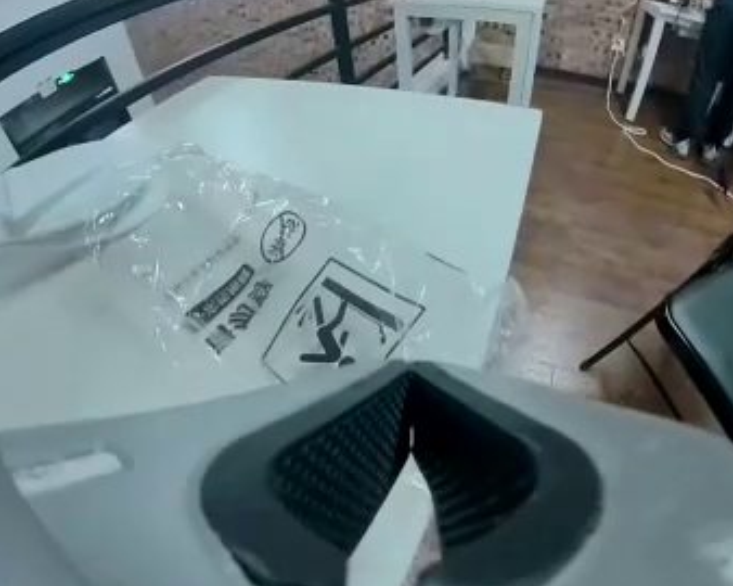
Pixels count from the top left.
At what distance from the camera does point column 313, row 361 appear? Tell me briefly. Roughly 19.5 cm.
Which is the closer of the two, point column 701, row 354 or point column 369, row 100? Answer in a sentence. That would be point column 369, row 100.
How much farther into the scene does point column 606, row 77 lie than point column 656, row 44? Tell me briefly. 66.7 cm more distance.
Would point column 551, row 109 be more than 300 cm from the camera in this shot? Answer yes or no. No
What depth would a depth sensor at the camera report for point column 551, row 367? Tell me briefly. 91.6 cm from the camera.
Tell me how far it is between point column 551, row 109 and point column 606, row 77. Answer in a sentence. I get 74.8 cm.
